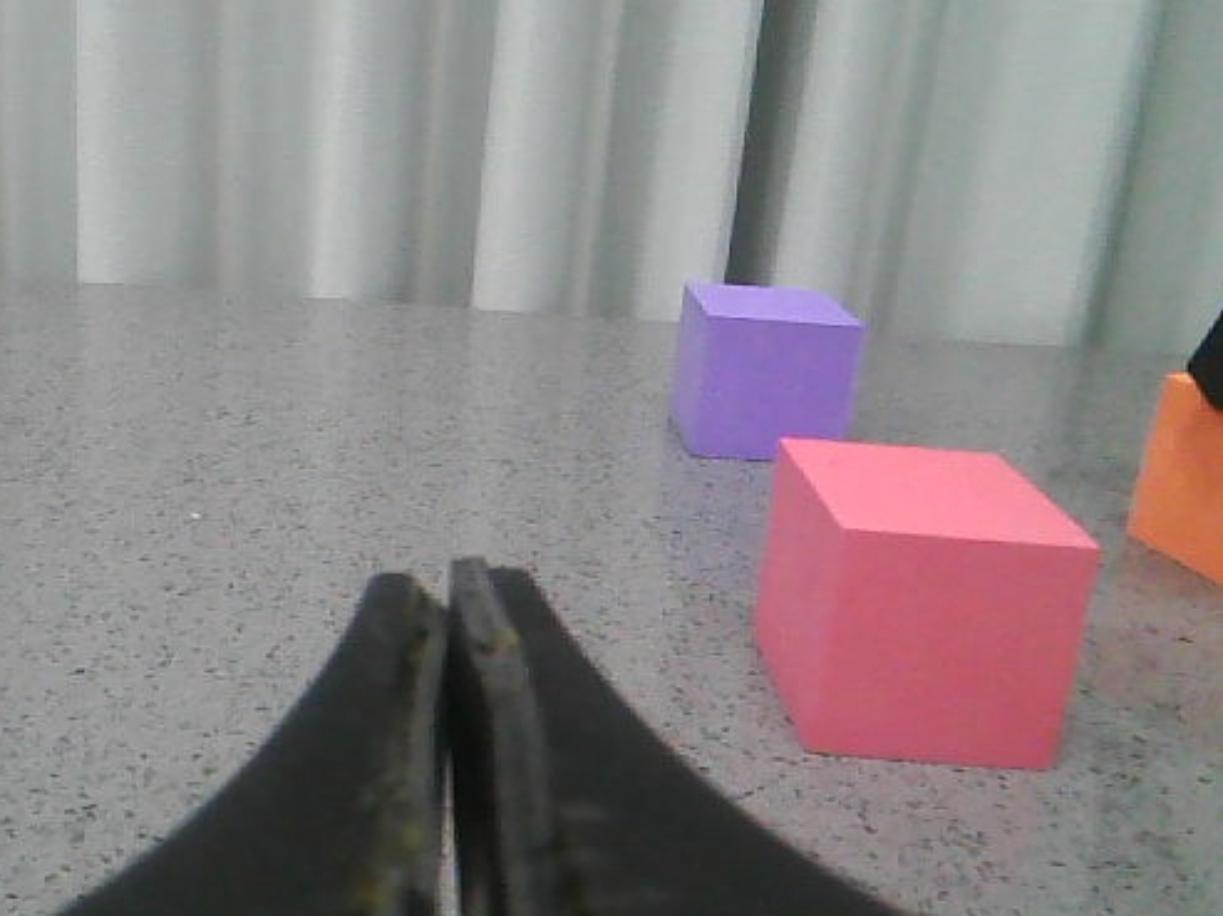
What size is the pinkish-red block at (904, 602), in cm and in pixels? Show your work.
True size ≈ 7.9 cm
Edge pixels: (761, 590), (1082, 618)
Apparent size = √((1082 − 761)² + (618 − 590)²) = 322 px
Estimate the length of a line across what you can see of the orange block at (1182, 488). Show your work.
True size ≈ 6.5 cm
Edge pixels: (1182, 373), (1182, 562)
Apparent size = 562 − 373 = 189 px
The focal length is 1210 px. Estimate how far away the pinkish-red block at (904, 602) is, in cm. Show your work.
Depth = focal length × true size / apparent size = 1210 × 7.9 / 322 = 29.7 cm
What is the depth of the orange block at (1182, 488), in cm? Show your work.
Depth = focal length × true size / apparent size = 1210 × 6.5 / 189 = 41.6 cm
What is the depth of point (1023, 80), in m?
0.694
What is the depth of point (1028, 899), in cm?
25.2
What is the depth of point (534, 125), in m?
0.684
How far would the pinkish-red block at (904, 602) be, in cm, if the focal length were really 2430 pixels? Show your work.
Depth = focal length × true size / apparent size = 2430 × 7.9 / 322 = 59.6 cm
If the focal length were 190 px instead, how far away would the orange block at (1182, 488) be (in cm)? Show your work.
Depth = focal length × true size / apparent size = 190 × 6.5 / 189 = 6.5 cm
